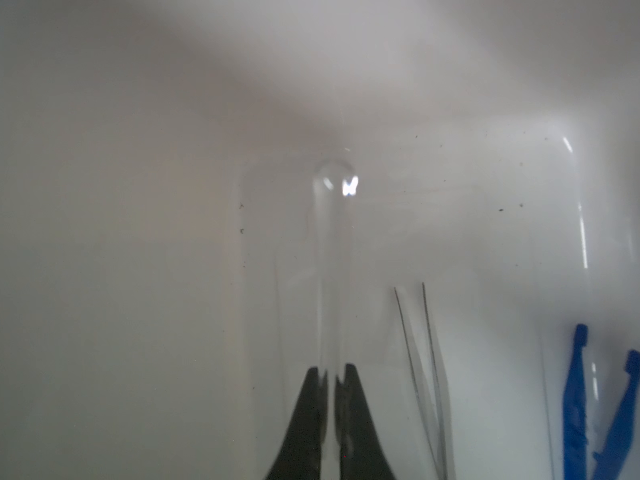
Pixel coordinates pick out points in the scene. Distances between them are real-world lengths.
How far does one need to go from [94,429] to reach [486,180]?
263mm

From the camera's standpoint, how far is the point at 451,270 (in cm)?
13.6

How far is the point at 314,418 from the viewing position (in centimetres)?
7.1

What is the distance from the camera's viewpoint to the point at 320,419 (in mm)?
74

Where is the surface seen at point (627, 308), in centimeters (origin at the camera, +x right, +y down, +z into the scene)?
(13.4, 2.8, 11.5)

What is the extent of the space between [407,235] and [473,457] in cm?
11.0

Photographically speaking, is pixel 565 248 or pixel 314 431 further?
pixel 565 248

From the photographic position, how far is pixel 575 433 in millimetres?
128

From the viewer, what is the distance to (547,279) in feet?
0.426

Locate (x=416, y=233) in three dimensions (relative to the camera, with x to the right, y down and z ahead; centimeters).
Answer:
(5.0, -0.4, 13.8)

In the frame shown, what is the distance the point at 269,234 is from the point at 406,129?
0.299 ft

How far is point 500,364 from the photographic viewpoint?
0.441 feet

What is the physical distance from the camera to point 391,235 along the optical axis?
0.460 feet

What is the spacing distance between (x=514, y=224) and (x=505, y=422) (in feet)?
0.304

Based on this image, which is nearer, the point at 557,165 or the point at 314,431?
the point at 314,431

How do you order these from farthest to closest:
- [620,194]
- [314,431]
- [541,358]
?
[541,358] → [620,194] → [314,431]

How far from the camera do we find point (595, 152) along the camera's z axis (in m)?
0.117
